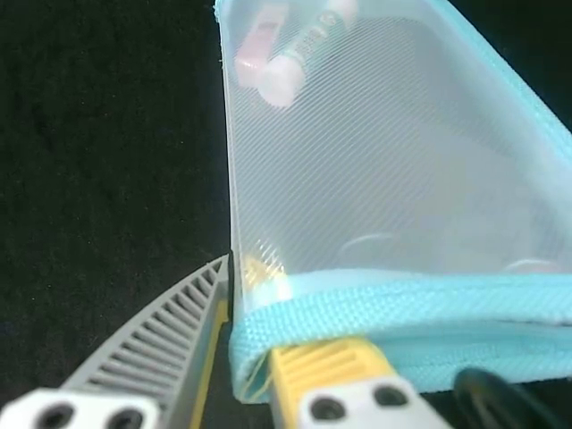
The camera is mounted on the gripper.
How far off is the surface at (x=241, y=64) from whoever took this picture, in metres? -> 0.233 m
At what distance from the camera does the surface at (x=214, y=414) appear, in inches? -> 10.0 in
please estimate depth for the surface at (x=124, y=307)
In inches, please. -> 10.0 in
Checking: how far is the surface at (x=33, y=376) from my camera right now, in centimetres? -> 25.8 cm
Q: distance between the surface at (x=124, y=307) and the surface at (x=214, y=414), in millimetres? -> 87 mm
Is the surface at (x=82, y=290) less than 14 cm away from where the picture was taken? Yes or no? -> no
